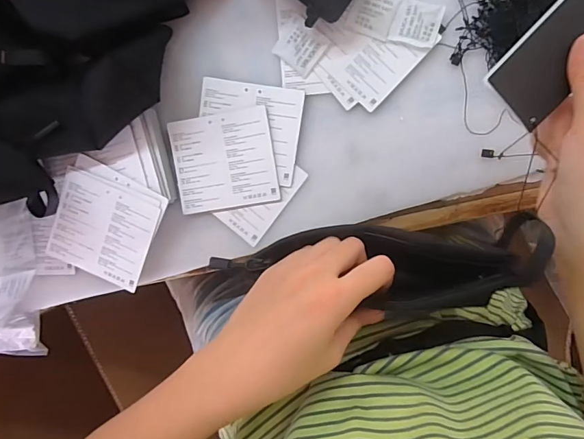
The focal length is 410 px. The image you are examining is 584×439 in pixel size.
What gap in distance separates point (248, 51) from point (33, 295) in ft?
1.13

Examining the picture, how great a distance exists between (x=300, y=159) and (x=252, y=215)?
2.83 inches

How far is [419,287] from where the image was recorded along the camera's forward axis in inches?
11.44

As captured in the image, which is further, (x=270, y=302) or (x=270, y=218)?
(x=270, y=218)

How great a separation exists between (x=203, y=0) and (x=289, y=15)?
8.3 cm

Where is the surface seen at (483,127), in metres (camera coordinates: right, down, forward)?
(0.173, -0.083, 0.359)

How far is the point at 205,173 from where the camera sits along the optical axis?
0.41 meters

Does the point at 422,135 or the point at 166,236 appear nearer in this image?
the point at 422,135

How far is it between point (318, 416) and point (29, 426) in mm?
1102

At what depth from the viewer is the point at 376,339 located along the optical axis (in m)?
0.33

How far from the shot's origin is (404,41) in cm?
36.2

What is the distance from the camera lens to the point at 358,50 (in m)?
0.37

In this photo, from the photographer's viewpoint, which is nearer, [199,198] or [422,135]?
[422,135]

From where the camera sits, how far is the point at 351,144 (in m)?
0.38

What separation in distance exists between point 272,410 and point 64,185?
0.941ft

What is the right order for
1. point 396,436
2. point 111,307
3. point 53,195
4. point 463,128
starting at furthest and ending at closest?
point 111,307
point 53,195
point 463,128
point 396,436

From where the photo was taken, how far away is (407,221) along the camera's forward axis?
0.39 metres

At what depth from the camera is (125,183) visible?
402mm

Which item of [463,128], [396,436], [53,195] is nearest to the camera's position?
[396,436]

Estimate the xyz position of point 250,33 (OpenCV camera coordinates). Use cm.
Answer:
(-3.8, -17.3, 38.5)

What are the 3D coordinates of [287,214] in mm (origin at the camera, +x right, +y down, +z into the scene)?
(-3, -5, 395)

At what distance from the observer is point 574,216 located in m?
0.26

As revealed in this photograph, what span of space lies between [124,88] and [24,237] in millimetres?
201
